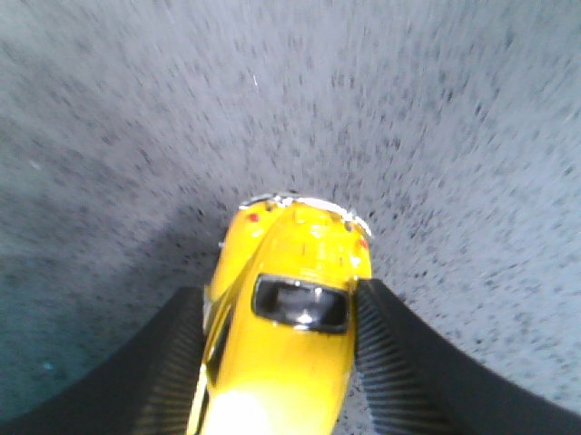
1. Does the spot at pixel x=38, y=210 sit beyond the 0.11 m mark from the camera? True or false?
true
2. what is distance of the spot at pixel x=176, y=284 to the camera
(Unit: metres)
approx. 0.203 m
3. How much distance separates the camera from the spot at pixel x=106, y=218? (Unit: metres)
approx. 0.211 m
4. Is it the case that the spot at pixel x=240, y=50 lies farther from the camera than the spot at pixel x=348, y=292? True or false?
true
